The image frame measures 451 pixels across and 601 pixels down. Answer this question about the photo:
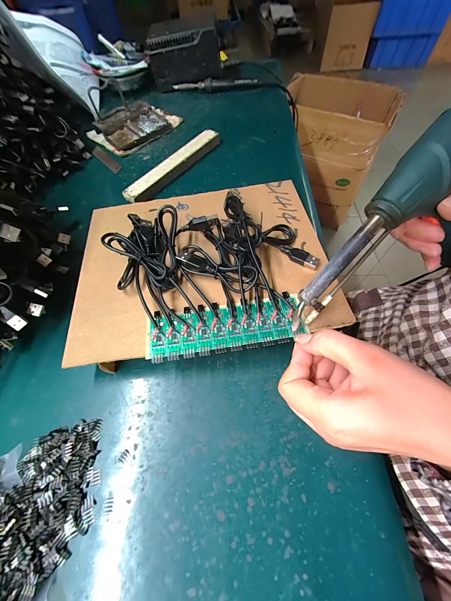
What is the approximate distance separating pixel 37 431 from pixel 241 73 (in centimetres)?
70.4

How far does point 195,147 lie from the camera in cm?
41.0

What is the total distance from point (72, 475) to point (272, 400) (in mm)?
172

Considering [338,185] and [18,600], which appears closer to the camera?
[18,600]

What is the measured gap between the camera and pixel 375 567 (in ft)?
0.528

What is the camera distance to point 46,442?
207mm

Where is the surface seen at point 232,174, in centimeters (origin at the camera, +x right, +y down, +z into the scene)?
(1.2, -20.3, 39.4)

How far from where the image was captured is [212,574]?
165 millimetres

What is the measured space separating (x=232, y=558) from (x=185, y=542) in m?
0.034

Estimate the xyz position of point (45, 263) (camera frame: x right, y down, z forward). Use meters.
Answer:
(-0.212, -0.044, 0.288)

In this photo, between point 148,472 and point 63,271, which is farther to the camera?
point 63,271

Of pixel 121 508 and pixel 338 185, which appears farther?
pixel 338 185

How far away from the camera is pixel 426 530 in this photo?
0.733 ft

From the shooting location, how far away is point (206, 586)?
0.162m

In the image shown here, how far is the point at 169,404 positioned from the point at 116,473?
64 mm

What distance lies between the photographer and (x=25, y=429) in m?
0.221

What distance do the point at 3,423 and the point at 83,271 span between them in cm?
15.9

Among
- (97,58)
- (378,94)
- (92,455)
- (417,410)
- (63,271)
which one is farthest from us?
(378,94)

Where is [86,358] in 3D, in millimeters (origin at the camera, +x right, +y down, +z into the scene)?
(-122, 51, 214)

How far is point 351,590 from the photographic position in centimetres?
15.7

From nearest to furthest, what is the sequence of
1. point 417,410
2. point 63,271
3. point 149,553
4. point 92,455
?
point 417,410, point 149,553, point 92,455, point 63,271

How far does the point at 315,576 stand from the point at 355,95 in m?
1.563

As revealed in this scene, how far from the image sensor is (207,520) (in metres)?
0.180
